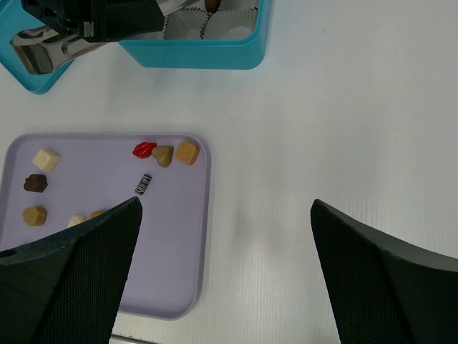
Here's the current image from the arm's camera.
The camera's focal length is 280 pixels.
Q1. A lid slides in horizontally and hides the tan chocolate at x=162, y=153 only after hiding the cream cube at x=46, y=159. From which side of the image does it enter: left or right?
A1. Left

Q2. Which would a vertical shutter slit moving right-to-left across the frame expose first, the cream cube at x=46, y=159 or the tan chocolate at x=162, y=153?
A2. The tan chocolate

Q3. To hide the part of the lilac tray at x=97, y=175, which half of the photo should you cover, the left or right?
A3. Left

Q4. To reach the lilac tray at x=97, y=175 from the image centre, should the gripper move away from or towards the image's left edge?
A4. Towards

